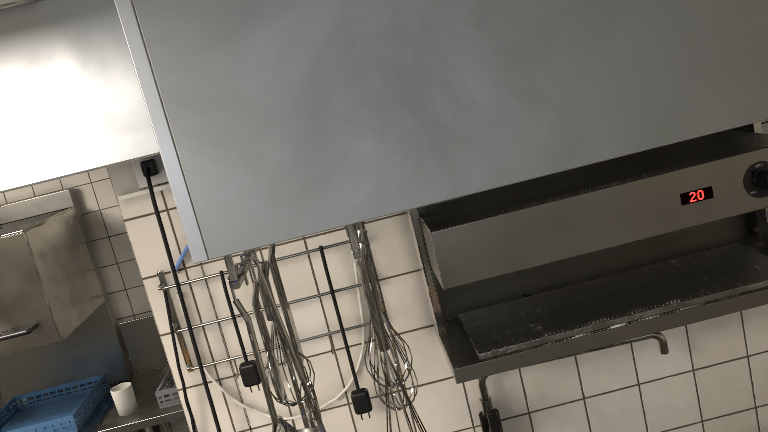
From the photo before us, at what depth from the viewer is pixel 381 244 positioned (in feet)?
5.98

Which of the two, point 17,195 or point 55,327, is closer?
point 55,327

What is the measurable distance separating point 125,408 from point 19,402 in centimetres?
83.2

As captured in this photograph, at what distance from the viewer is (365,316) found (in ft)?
6.08

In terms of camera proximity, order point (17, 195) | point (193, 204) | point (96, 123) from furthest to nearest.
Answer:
point (17, 195)
point (96, 123)
point (193, 204)

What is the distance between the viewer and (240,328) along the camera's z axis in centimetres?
183.7

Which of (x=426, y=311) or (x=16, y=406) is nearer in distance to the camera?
(x=426, y=311)

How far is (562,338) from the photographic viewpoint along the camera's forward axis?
1.56 metres

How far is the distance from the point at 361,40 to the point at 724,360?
153.4cm

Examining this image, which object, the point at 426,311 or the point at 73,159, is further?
the point at 426,311

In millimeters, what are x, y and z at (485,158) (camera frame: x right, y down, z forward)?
(125, -71, 903)

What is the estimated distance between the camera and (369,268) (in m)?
1.12

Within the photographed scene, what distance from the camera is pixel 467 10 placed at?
870mm

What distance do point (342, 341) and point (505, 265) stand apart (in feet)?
1.75

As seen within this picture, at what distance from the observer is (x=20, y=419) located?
3.75 m

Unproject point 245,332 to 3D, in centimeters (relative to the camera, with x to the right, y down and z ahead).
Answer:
(-34.7, 29.2, 184.0)

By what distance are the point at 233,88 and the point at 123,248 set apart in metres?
3.31

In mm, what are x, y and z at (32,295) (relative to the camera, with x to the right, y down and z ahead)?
(-1547, 350, 3233)

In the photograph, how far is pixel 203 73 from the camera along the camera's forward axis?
0.86 m

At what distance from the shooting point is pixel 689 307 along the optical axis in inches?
61.38

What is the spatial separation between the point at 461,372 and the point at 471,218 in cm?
32.5

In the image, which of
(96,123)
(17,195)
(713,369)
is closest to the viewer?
(96,123)

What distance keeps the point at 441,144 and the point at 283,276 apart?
1007 millimetres
